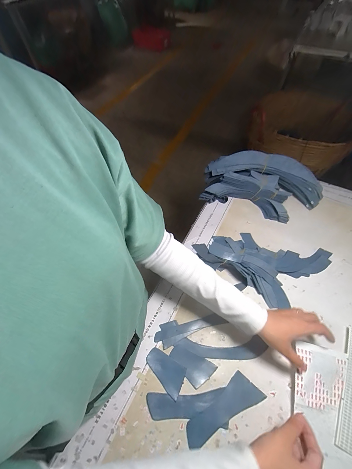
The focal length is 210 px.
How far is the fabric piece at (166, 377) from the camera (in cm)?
39.0
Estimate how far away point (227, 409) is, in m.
0.363
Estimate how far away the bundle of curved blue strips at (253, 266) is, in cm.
48.1
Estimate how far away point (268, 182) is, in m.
0.577
